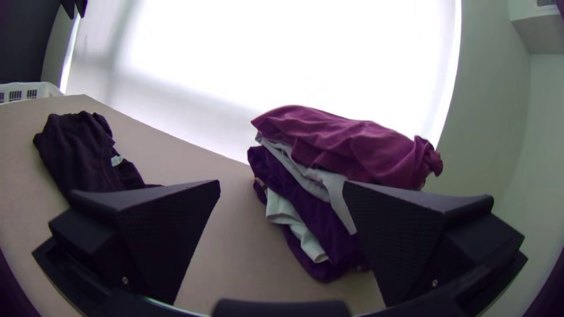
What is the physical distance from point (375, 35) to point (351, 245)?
2.071 ft

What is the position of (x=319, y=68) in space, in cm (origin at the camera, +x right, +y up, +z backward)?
(11.6, 20.8, -60.9)

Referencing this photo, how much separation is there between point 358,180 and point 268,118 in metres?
0.21

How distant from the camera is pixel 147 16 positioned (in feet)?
1.91

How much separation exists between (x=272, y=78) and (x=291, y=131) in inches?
13.19

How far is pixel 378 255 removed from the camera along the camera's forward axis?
66 mm

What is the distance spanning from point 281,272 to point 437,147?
0.72 m

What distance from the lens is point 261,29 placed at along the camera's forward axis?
1.928 feet

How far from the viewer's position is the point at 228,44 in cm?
60.3

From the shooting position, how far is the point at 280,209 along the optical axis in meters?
0.32

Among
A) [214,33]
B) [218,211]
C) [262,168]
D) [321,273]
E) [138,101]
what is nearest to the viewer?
[321,273]

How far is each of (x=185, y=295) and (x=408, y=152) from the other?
12.00 inches

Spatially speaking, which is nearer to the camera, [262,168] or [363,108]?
[262,168]

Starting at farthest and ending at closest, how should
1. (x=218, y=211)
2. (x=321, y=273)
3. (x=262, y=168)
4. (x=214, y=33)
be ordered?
1. (x=214, y=33)
2. (x=262, y=168)
3. (x=218, y=211)
4. (x=321, y=273)

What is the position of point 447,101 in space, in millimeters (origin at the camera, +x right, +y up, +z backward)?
(638, 129, -577)

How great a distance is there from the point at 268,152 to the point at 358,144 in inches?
7.55

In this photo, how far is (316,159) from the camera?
10.95 inches

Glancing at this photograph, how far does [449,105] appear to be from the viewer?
0.57m

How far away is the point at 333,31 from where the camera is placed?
0.58 m

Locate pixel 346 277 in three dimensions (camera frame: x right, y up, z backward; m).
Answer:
(0.095, -0.213, -0.234)

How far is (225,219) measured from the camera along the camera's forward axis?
0.30m

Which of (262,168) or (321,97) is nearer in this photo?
(262,168)

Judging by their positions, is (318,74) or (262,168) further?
(318,74)
